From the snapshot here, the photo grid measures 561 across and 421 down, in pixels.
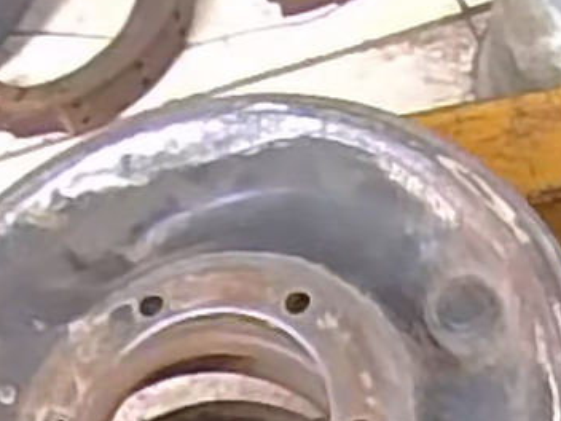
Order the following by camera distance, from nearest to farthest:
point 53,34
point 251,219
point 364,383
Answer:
point 364,383 < point 251,219 < point 53,34

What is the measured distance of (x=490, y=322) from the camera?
0.444 metres

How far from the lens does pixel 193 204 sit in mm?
505

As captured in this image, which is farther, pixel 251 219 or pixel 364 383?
pixel 251 219

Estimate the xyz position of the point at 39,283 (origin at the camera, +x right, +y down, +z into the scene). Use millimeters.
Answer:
(-94, 29, 503)

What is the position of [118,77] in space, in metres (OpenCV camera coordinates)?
(-0.110, -0.091, 0.872)

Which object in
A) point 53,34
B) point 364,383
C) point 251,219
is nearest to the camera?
point 364,383

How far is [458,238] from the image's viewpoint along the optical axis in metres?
0.458

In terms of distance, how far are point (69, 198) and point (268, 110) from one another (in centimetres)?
8.7

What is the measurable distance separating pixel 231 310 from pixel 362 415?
6.4 cm

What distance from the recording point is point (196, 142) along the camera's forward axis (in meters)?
0.498

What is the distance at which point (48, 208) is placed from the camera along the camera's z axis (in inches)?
19.84

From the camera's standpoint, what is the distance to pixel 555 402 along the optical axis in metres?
0.401

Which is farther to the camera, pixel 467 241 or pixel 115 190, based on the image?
pixel 115 190

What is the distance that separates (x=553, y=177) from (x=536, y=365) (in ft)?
0.772

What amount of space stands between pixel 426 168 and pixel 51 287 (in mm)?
157

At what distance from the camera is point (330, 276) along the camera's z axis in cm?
45.6

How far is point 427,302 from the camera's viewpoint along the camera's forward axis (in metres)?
0.453

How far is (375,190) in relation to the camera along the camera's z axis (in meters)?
0.472

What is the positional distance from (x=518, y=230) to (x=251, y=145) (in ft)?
0.380

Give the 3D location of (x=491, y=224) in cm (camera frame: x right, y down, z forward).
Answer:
(7.4, 0.5, 43.9)

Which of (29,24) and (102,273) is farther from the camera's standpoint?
(29,24)

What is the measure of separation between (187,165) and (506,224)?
0.442ft
